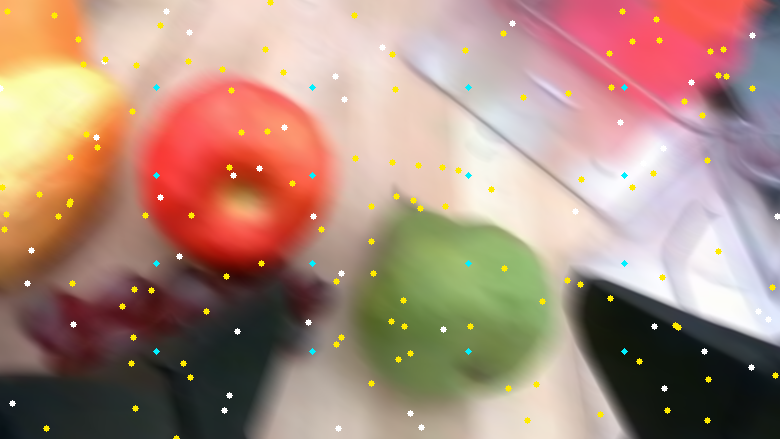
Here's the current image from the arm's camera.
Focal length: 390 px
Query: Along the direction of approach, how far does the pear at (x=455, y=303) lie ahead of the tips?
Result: 0.6 in
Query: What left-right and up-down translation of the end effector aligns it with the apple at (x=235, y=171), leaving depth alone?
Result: 2.6 in left; 0.9 in up
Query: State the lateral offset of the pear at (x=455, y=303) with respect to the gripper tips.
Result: 0.4 in right
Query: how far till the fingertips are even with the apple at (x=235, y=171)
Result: 1.6 in
